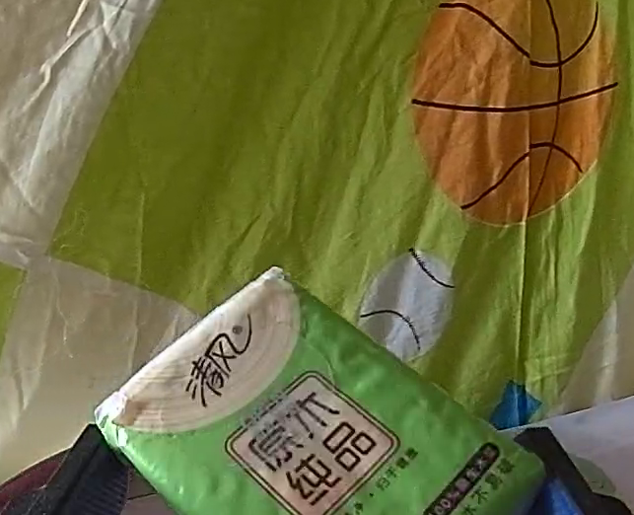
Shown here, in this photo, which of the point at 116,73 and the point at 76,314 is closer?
the point at 116,73

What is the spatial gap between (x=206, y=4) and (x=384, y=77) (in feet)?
0.350

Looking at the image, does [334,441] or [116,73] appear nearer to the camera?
[334,441]

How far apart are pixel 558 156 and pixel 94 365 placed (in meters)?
0.314

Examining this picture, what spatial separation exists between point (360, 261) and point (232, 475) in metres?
0.266

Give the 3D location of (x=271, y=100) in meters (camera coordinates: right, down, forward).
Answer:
(-0.025, -0.088, 0.330)

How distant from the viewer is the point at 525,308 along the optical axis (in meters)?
0.368

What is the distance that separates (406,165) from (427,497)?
270mm

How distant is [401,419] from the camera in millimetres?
97

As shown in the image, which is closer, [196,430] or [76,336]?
[196,430]

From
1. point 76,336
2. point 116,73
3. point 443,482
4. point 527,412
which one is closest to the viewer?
point 443,482

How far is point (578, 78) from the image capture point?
32.9 centimetres

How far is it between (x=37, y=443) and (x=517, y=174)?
0.356 meters

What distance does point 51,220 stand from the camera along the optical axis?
1.033 feet

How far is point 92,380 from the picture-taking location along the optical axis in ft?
1.189

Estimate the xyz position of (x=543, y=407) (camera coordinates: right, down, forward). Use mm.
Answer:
(155, 102, 385)

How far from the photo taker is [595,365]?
37.9 cm

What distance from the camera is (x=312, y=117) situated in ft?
1.098

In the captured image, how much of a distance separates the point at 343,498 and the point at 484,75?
0.288 m

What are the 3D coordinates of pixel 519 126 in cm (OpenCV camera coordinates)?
(11.7, -7.6, 33.4)

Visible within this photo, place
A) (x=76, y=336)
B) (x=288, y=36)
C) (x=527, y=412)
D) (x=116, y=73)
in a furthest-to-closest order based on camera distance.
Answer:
(x=527, y=412), (x=76, y=336), (x=288, y=36), (x=116, y=73)

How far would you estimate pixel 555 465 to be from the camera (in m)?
0.094

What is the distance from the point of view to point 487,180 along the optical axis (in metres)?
0.341
